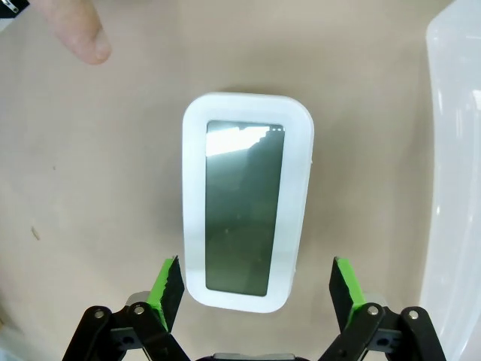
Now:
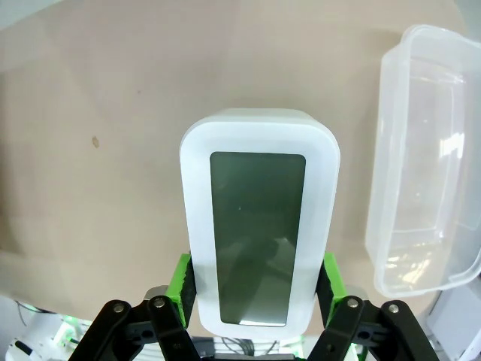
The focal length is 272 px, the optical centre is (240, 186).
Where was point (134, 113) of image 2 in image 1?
[57, 196]
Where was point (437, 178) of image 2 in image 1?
out of view
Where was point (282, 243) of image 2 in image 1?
moved
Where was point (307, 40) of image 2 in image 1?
[281, 21]
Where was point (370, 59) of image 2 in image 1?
[409, 35]
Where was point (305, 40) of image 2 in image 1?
[278, 22]
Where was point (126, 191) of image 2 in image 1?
[82, 289]
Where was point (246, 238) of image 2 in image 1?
moved
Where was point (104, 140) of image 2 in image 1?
[41, 231]
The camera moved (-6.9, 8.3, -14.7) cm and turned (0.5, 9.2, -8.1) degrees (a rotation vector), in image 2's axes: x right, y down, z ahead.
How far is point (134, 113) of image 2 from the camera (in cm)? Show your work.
Match in image 1: (57, 196)
Lens distortion: too large to triangulate
Estimated depth ≈ 34.0 cm
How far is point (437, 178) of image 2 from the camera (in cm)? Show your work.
Match in image 1: out of view, so can't triangulate
Estimated depth ≈ 34.9 cm
